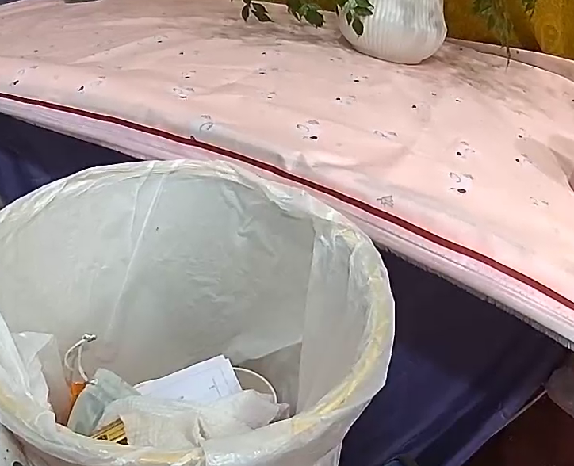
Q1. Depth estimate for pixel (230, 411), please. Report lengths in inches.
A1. Roughly 13.4 in from the viewpoint.

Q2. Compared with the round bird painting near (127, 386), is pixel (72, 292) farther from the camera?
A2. This image doesn't seem to have a round bird painting in it.

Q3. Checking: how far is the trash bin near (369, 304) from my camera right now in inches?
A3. Depth: 10.5 in.

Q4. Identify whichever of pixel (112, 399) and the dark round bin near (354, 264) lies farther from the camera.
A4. The camera can't see the dark round bin from here.

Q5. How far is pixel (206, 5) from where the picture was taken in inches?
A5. Looks like 36.9 in.

